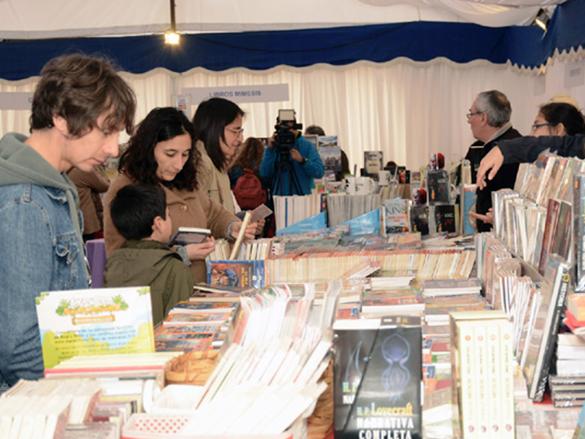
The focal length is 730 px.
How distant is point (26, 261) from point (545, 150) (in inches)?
93.7

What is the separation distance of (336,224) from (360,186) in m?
0.65

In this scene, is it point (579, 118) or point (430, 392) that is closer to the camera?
point (430, 392)

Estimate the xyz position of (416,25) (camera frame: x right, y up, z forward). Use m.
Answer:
(1.97, 3.07, 11.59)

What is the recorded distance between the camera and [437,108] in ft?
39.6

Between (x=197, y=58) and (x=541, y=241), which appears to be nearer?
(x=541, y=241)

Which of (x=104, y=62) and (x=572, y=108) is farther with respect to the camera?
(x=572, y=108)

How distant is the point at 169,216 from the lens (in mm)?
3580

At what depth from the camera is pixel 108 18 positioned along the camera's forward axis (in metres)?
11.4

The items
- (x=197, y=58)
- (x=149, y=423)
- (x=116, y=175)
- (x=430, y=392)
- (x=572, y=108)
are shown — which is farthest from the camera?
(x=197, y=58)

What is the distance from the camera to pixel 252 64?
1182cm

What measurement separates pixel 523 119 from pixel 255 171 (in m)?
4.87

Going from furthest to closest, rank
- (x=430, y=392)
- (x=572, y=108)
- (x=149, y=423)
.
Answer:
(x=572, y=108), (x=430, y=392), (x=149, y=423)

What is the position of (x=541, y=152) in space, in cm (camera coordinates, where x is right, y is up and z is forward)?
(118, 32, 343)

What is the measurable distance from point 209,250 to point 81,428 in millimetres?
2081

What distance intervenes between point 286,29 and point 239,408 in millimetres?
10731

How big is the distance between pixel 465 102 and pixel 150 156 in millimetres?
9392

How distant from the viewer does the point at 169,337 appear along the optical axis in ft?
7.99

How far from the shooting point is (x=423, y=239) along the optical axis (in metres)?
4.28

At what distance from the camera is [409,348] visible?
1.59m

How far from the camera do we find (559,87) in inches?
328

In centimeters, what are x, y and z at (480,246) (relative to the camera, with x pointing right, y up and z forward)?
(84, -12, 323)

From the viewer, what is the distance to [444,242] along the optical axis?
3946mm
